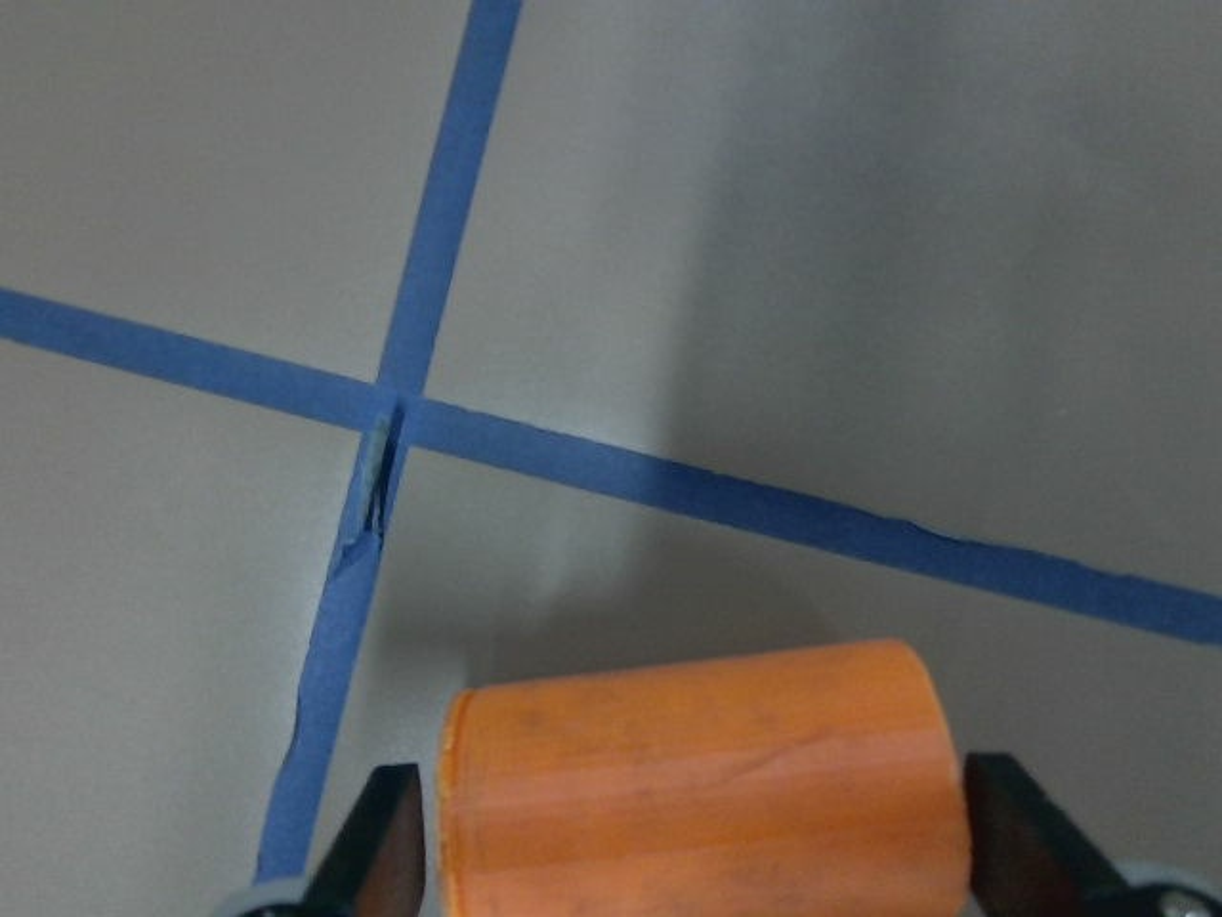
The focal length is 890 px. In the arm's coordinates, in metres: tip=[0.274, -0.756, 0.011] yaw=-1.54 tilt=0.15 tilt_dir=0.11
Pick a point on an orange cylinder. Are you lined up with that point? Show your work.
Orange cylinder: pixel (699, 753)
Where the gripper would land: (684, 779)
Error right in the picture ≈ 0.001 m
Error up in the picture ≈ 0.011 m
Picture right, in the arm's axes = (cos(yaw), sin(yaw)) = (cos(-1.54), sin(-1.54)) = (0.031, -1.000)
Picture up, in the arm's axes = (-sin(yaw), cos(yaw)) = (1.000, 0.031)
Move = error right × picture right + error up × picture up = 0.001 × (0.031, -1.000) + 0.011 × (1.000, 0.031) = (0.011, -0.001) m
Target = tip + move = (0.274, -0.756) + (0.011, -0.001) = (0.285, -0.757) m
Length of the move = √(0.011² + (-0.001)²) = 0.011 m
Lined up (within 0.02 m)? 0.011 < 0.02, so yes
